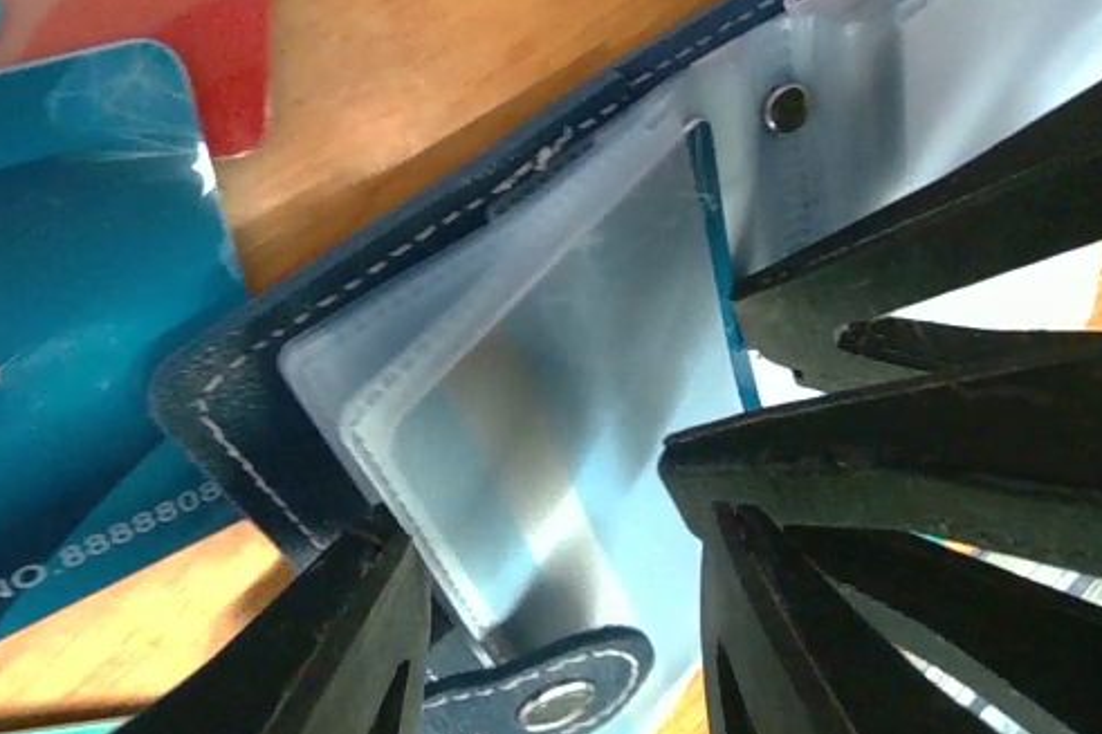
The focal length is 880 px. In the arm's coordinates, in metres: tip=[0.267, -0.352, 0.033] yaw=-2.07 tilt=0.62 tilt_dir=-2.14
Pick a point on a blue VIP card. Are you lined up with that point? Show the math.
Blue VIP card: at (41, 245)
Spot straight below the gripper: (515, 494)
Offset right in the picture: about -0.038 m
Offset up in the picture: about 0.041 m
Picture right, in the arm's axes = (cos(yaw), sin(yaw)) = (cos(-2.07), sin(-2.07)) = (-0.479, -0.878)
Picture up, in the arm's axes = (-sin(yaw), cos(yaw)) = (0.878, -0.479)
Move = offset right * picture right + offset up * picture up = -0.038 * (-0.479, -0.878) + 0.041 * (0.878, -0.479) = (0.054, 0.014) m
Goal = tip + move = (0.267, -0.352) + (0.054, 0.014) = (0.321, -0.338) m
Length of the move = sqrt(0.054^2 + 0.014^2) = 0.056 m
Lined up (within 0.02 m)? 0.056 >= 0.02, so no
